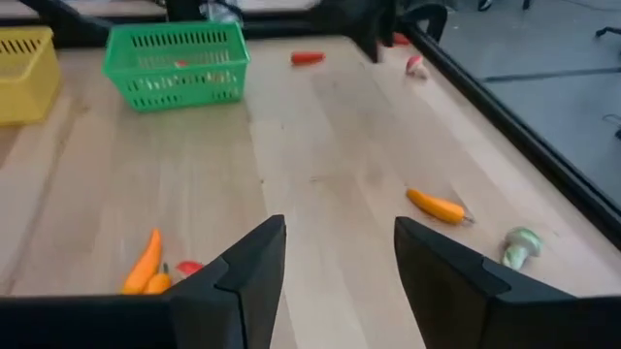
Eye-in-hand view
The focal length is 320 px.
fingertips—the orange carrot near x=437, y=206 distance? No need to be exact.
=> Around 21 cm
